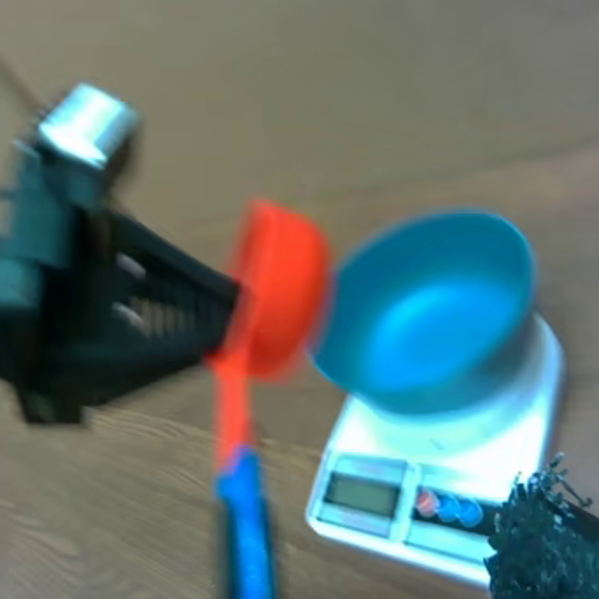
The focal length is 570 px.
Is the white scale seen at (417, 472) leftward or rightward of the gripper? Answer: right
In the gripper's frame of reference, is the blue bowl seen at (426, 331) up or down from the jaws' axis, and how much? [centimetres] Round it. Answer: down 14
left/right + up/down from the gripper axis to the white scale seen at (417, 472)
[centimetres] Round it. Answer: right 13 / down 20
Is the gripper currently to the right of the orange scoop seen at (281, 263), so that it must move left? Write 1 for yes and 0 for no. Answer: 0
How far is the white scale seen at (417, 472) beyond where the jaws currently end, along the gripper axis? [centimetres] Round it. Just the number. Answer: 24
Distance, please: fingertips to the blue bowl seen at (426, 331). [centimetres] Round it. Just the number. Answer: 39
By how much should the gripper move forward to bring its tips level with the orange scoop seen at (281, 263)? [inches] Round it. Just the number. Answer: 4
